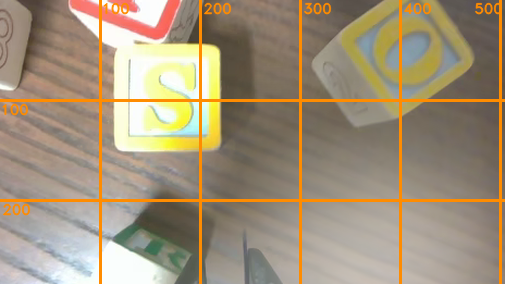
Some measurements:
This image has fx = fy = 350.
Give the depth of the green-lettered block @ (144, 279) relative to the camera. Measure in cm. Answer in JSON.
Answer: {"answer_cm": 9.7}
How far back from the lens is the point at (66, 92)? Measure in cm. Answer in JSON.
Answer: {"answer_cm": 12.4}
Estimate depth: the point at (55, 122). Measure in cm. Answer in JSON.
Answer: {"answer_cm": 12.3}
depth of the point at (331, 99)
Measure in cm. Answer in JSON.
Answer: {"answer_cm": 13.4}
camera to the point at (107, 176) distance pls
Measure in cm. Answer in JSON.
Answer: {"answer_cm": 12.4}
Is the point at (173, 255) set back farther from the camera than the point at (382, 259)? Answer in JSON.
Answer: {"answer": false}
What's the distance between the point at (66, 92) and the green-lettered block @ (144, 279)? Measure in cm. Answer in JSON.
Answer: {"answer_cm": 7.4}
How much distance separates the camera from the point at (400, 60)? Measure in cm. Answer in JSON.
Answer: {"answer_cm": 10.5}
